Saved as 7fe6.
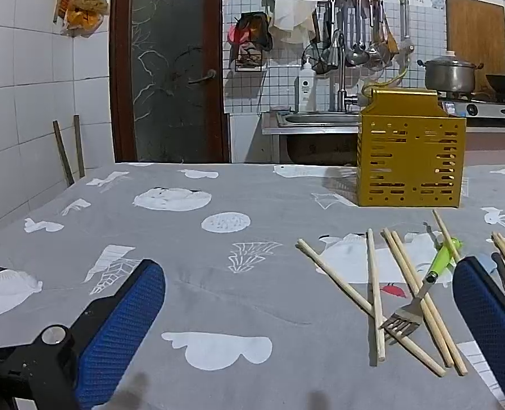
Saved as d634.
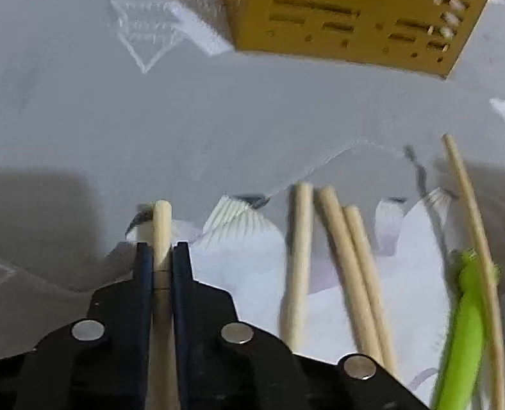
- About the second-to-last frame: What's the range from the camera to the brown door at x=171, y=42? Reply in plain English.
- Looking through the camera, the brown door at x=171, y=42 is about 1635 millimetres away.
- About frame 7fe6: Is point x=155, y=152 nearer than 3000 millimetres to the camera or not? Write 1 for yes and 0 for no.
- 1
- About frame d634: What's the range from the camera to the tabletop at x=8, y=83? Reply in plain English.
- The camera's distance to the tabletop at x=8, y=83 comes out to 151 millimetres.
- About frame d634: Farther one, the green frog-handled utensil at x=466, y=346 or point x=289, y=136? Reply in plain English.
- Of the green frog-handled utensil at x=466, y=346 and point x=289, y=136, the more remote from the camera is point x=289, y=136.
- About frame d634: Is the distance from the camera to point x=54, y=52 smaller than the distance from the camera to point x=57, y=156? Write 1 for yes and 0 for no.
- 0
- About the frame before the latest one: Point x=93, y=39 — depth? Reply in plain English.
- In camera coordinates, point x=93, y=39 has a depth of 1615 millimetres.
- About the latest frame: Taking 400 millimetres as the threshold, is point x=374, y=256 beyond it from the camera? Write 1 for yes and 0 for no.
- 0
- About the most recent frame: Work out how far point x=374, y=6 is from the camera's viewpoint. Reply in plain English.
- Measured from the camera, point x=374, y=6 is 185 millimetres away.
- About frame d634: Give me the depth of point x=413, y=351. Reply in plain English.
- Relative to the camera, point x=413, y=351 sits at a depth of 135 millimetres.
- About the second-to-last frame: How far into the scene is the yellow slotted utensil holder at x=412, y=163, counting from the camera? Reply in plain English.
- The distance between the lens and the yellow slotted utensil holder at x=412, y=163 is 439 millimetres.
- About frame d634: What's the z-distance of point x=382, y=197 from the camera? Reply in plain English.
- The distance between the lens and point x=382, y=197 is 168 millimetres.
